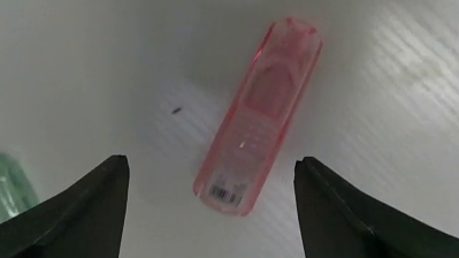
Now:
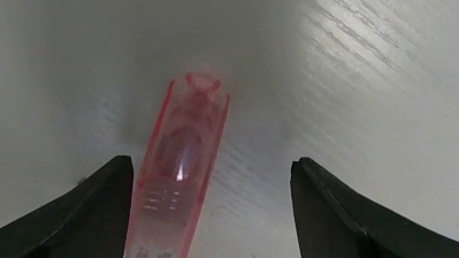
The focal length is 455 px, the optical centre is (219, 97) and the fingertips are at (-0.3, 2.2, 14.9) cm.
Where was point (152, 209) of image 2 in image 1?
[237, 138]
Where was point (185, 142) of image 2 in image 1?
[277, 77]
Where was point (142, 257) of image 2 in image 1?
[220, 184]
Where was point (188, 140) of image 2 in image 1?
[280, 76]
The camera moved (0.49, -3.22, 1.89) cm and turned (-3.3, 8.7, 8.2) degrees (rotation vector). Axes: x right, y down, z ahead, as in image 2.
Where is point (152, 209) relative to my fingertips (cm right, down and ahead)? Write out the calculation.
Match in image 1: (237, 138)
Lens distortion: small
Corrected for the turn = (237, 138) rotated by (3.3, -8.7, -8.2) degrees = (172, 114)
Disparity in y = 114 - 209 = -95 px
Pixels from centre = 114 - 97 = 17 px
Depth = (focal length · move down - pixels from centre · move ahead) / disparity = (455 · (-3.22) - 17 · 1.89) / (-95) = (-1465.1 - 32.13) / (-95) = -1497.23 / (-95) = 15.8 cm
Right of the camera = (x - centre x) · depth / focal length = (152 - 219) · 15.8 / 455 = -2.3 cm
Down from the camera = (y - centre y) · depth / focal length = (209 - 97) · 15.8 / 455 = 3.9 cm
From the fingertips = (right, down, depth) - fingertips = (-2.3, 3.9, 15.8) - (-0.3, 2.2, 14.9) = (-2.0, 1.7, 0.9) cm
Between the fingers? no
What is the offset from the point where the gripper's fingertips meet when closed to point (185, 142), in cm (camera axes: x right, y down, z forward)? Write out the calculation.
Match in image 1: (277, 77)
Lens distortion: small
Corrected for the turn = (277, 77) rotated by (3.3, -8.7, -8.2) degrees = (203, 48)
Disparity in y = 48 - 142 = -94 px
Pixels from centre = 48 - 97 = -49 px
Depth = (focal length · move down - pixels from centre · move ahead) / disparity = (455 · (-3.22) - (-49) · 1.89) / (-94) = (-1465.1 - (-92.61)) / (-94) = -1372.49 / (-94) = 14.6 cm
Right of the camera = (x - centre x) · depth / focal length = (185 - 219) · 14.6 / 455 = -1.1 cm
Down from the camera = (y - centre y) · depth / focal length = (142 - 97) · 14.6 / 455 = 1.4 cm
From the fingertips = (right, down, depth) - fingertips = (-1.1, 1.4, 14.6) - (-0.3, 2.2, 14.9) = (-0.8, -0.8, -0.3) cm
Between the fingers? yes
